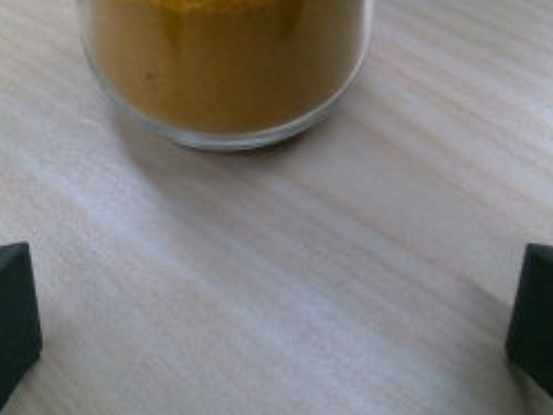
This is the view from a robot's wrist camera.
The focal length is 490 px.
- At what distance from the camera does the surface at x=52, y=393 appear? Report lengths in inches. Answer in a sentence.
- The surface at x=52, y=393 has a depth from the camera of 4.6 in.
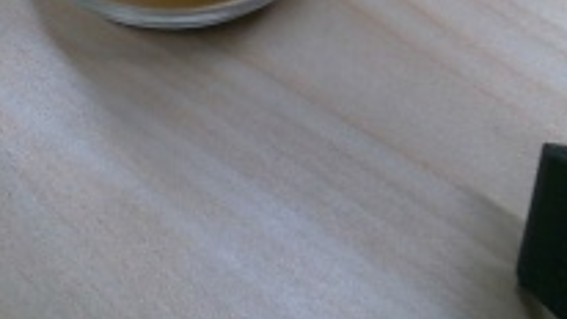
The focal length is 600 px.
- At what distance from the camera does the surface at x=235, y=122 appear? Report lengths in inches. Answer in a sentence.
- The surface at x=235, y=122 has a depth from the camera of 5.8 in.
